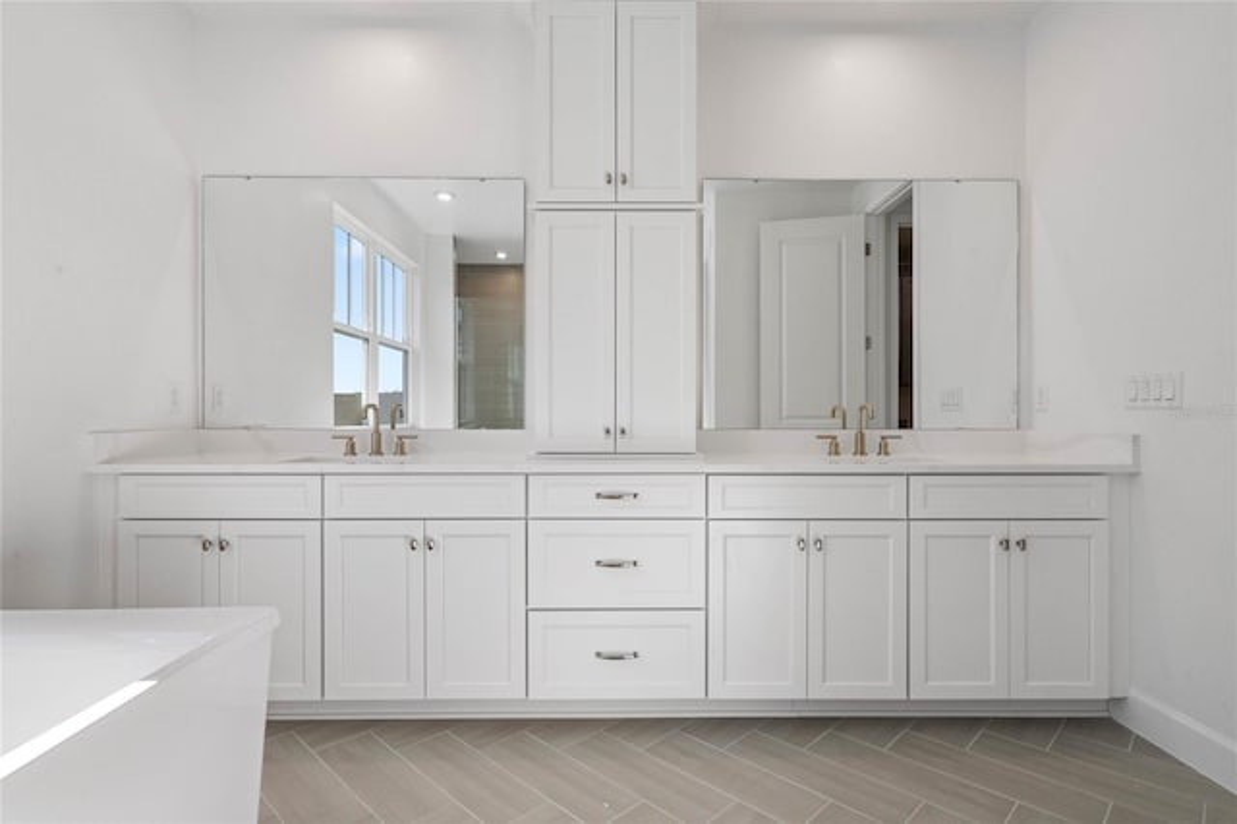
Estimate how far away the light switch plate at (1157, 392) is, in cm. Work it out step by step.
Edges: (1124, 390), (1183, 390)
Actual size ≈ 17.8 cm
Size in the image = 1183 − 1124 = 59 px
Focal length ≈ 690 px
Distance = focal length × actual size ÷ size in the image = 690 × 17.8 ÷ 59 = 208.2 cm
